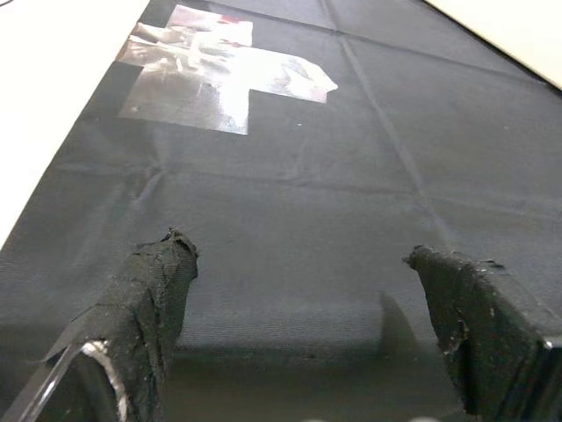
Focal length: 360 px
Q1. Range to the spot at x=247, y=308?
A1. 4.7 inches.

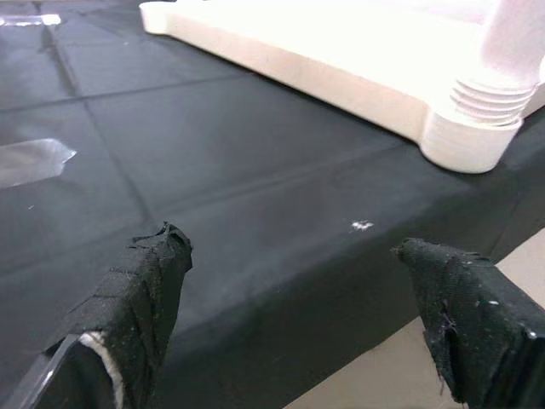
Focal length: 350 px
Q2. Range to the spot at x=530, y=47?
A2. 8.3 inches.

